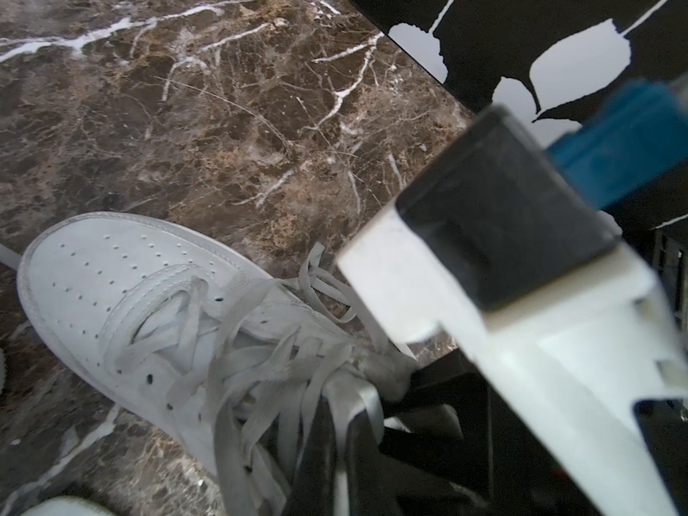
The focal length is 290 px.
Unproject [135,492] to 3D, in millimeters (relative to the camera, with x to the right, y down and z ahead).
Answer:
(-118, 124, 162)

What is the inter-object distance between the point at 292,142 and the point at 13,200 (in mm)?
201

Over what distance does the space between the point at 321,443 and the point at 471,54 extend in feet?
1.542

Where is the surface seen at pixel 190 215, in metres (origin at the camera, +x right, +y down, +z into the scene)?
(-0.118, -0.031, 0.217)

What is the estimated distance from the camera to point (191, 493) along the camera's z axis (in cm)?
17.0

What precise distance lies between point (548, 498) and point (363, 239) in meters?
0.073

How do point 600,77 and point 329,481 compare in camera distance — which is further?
point 600,77

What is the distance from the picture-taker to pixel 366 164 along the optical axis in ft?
0.944

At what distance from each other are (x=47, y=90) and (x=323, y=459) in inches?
12.20

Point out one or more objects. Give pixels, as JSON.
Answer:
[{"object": "grey lace", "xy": [352, 392]}]

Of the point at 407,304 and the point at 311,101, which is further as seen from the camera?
the point at 311,101

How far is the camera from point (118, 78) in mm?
231

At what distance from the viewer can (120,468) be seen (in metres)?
0.163

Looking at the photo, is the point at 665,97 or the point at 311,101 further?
the point at 311,101

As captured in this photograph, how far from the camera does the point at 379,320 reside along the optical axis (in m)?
0.069

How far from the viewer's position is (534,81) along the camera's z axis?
37.1cm

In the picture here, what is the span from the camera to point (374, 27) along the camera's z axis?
0.358 meters

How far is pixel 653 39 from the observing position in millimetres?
296
